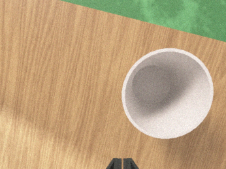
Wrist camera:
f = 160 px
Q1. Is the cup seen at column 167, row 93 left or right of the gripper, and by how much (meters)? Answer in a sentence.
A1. Laterally, the cup seen at column 167, row 93 lies away from the gripper tips by 0.069 m to the right.

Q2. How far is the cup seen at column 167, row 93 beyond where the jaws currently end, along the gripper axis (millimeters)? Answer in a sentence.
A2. The axial distance from the jaws to the cup seen at column 167, row 93 is 158 mm.

